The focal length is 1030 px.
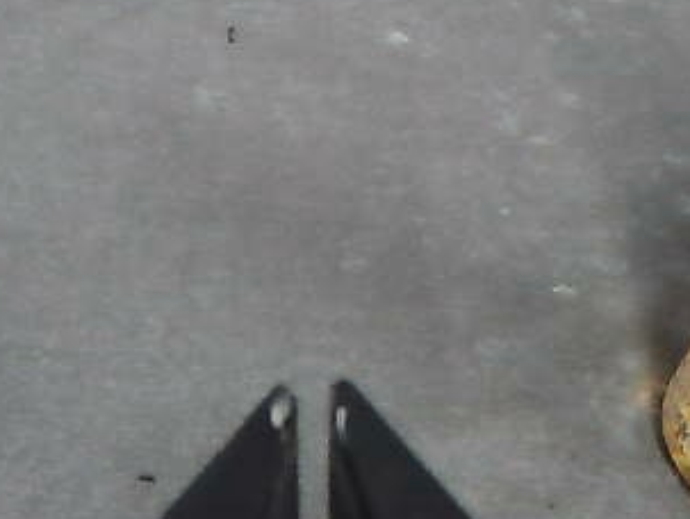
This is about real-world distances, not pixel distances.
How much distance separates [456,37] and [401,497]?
40.2cm

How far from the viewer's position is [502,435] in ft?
0.93

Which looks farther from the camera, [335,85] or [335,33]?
[335,33]

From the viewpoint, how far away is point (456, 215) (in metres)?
0.36

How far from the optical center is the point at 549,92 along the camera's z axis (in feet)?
1.44

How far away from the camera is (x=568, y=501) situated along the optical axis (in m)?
0.27

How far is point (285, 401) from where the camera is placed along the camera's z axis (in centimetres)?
12.3

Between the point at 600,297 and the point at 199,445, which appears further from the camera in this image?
the point at 600,297

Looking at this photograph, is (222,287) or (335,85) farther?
(335,85)

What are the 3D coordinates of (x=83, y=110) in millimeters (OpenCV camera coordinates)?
(-100, -57, 390)

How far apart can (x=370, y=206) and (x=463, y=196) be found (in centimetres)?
3.5

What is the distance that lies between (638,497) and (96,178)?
20.2cm

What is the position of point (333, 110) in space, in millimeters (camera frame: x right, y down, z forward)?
(-5, -60, 409)

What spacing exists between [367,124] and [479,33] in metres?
0.11

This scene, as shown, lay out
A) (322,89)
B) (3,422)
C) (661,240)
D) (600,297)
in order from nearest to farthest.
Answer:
(3,422) → (600,297) → (661,240) → (322,89)

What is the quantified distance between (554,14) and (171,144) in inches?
8.77

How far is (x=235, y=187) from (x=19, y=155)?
7.8 centimetres

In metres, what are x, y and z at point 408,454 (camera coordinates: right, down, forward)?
(0.006, 0.019, 0.102)

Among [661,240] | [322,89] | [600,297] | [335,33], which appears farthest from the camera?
[335,33]

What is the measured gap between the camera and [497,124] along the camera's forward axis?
1.359 feet

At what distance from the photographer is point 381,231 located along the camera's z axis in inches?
13.77

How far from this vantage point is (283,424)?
11.1 centimetres

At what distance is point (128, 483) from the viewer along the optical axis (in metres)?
0.26
